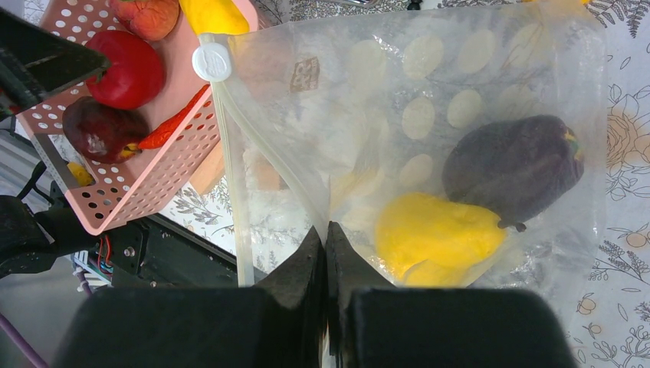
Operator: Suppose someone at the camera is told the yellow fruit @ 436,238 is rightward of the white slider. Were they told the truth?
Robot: Yes
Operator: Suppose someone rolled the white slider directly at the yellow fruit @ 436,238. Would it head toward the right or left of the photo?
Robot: Right
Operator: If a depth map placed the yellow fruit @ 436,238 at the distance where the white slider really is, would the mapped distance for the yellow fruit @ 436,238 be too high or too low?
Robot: Too low
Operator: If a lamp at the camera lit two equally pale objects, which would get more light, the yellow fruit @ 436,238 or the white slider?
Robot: The white slider
